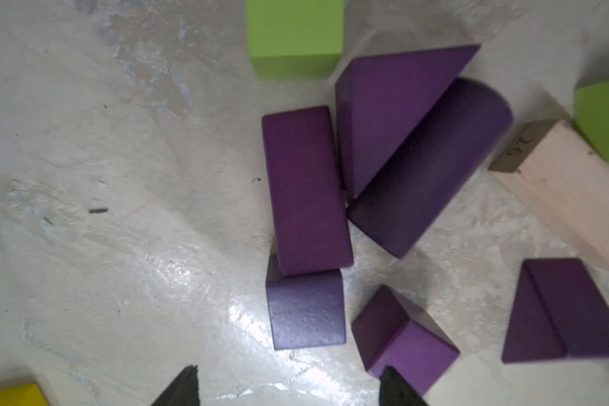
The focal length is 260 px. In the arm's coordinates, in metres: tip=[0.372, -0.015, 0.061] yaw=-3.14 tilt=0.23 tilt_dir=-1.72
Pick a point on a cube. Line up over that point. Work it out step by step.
Cube: at (398, 342)
Going straight down, the gripper lands at: (289, 350)
Gap right in the image ~ 0.045 m
Gap up in the image ~ 0.003 m
Image right, in the arm's axes = (cos(yaw), sin(yaw)) = (cos(-3.14), sin(-3.14)) = (-1.000, -0.002)
Image up, in the arm's axes = (-sin(yaw), cos(yaw)) = (0.002, -1.000)
Move = gap right * image right + gap up * image up = 0.045 * (-1.000, -0.002) + 0.003 * (0.002, -1.000) = (-0.045, -0.003) m
Goal = tip + move = (0.372, -0.015) + (-0.045, -0.003) = (0.327, -0.018) m
Distance to move = sqrt((-0.045)**2 + (-0.003)**2) = 0.045 m
Lined up before moving (within 0.02 m)? 0.045 >= 0.02, so no
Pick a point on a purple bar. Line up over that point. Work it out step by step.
Purple bar: at (306, 298)
Going straight down, the gripper lands at: (289, 350)
Gap right in the image ~ 0.007 m
Gap up in the image ~ 0.023 m
Image right, in the arm's axes = (cos(yaw), sin(yaw)) = (cos(-3.14), sin(-3.14)) = (-1.000, -0.002)
Image up, in the arm's axes = (-sin(yaw), cos(yaw)) = (0.002, -1.000)
Move = gap right * image right + gap up * image up = 0.007 * (-1.000, -0.002) + 0.023 * (0.002, -1.000) = (-0.007, -0.023) m
Goal = tip + move = (0.372, -0.015) + (-0.007, -0.023) = (0.365, -0.038) m
Distance to move = sqrt((-0.007)**2 + (-0.023)**2) = 0.024 m
Lined up before moving (within 0.02 m)? 0.024 >= 0.02, so no
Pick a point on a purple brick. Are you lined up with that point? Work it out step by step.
Purple brick: at (314, 247)
Going straight down, the gripper lands at: (289, 350)
Gap right in the image ~ 0.010 m
Gap up in the image ~ 0.040 m
Image right, in the arm's axes = (cos(yaw), sin(yaw)) = (cos(-3.14), sin(-3.14)) = (-1.000, -0.002)
Image up, in the arm's axes = (-sin(yaw), cos(yaw)) = (0.002, -1.000)
Move = gap right * image right + gap up * image up = 0.010 * (-1.000, -0.002) + 0.040 * (0.002, -1.000) = (-0.010, -0.040) m
Goal = tip + move = (0.372, -0.015) + (-0.010, -0.040) = (0.362, -0.055) m
Distance to move = sqrt((-0.010)**2 + (-0.040)**2) = 0.041 m
Lined up (within 0.02 m)? 0.041 >= 0.02, so no
